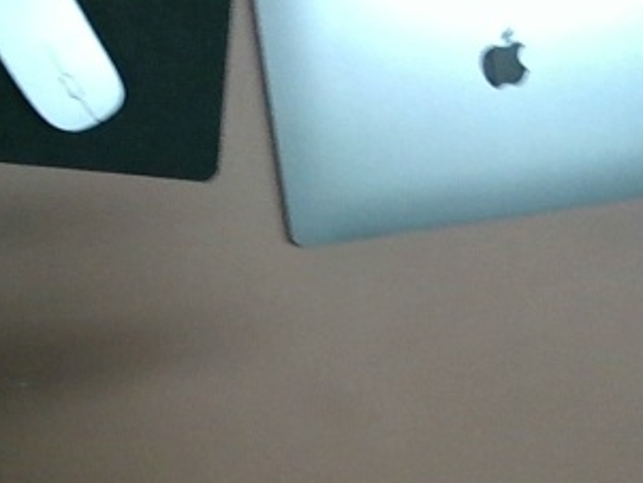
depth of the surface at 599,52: 54.0 cm
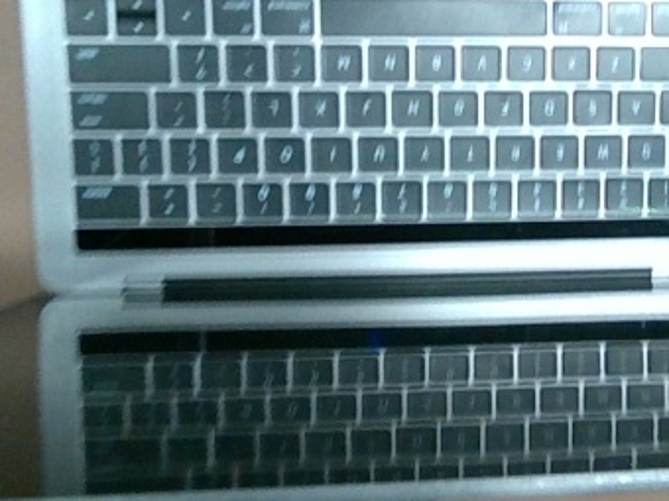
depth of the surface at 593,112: 30.2 cm
